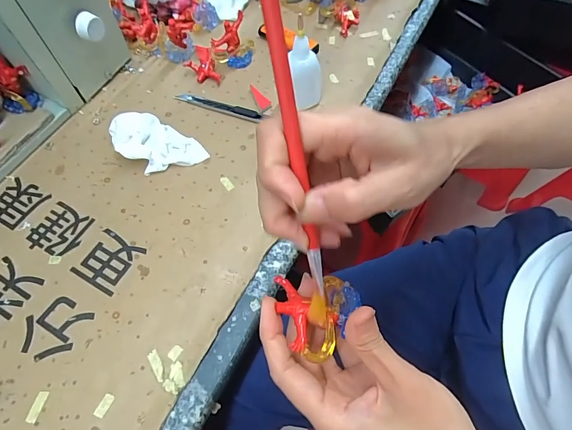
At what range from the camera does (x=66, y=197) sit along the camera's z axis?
1.174ft

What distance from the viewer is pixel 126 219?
0.35 metres

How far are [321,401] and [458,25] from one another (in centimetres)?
85.8

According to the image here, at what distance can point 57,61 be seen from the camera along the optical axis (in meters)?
0.37

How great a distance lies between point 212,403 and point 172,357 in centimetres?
4.8

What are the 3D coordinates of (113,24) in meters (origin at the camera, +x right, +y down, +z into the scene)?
(-0.194, -0.215, 0.407)

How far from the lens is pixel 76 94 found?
15.96 inches

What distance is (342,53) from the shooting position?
1.473 feet

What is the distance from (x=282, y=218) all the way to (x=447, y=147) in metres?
0.10

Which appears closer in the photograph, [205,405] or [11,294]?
[205,405]

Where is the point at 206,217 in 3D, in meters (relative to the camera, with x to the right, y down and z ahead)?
(-0.076, 0.003, 0.345)

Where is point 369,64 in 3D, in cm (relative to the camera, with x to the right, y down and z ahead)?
(10.2, -18.4, 44.0)

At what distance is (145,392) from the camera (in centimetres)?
27.6

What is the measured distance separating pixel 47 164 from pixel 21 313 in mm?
157

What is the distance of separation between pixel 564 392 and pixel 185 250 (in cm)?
31.9

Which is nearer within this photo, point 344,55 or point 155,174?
point 155,174

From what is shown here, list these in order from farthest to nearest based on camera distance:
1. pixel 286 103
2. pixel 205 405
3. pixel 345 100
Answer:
pixel 345 100
pixel 205 405
pixel 286 103

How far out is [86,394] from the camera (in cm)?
27.4

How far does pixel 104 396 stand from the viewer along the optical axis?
0.898ft

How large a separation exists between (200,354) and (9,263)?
0.648 ft

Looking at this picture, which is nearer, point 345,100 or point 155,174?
point 155,174

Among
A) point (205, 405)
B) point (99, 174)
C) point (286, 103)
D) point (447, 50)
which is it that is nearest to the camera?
point (286, 103)

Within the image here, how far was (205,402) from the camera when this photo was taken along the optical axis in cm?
27.8
